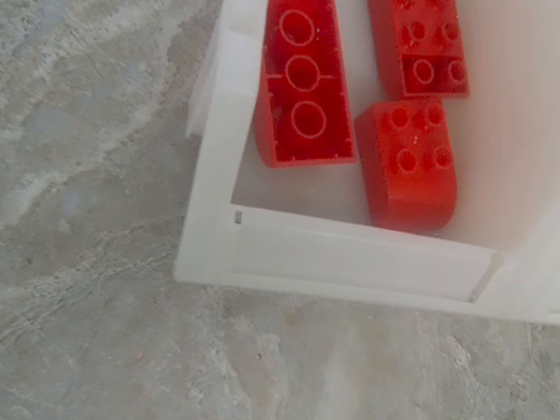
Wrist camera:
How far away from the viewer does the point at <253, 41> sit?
0.149 m
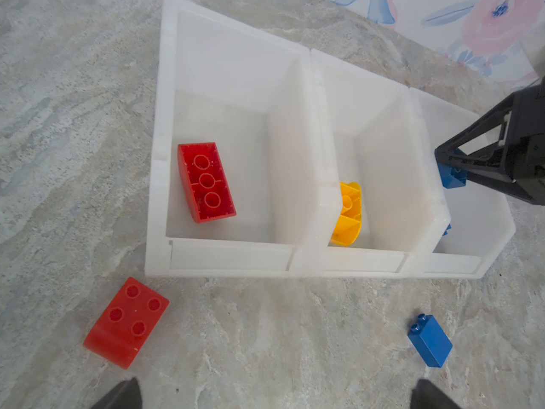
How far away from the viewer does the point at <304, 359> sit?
0.239 m
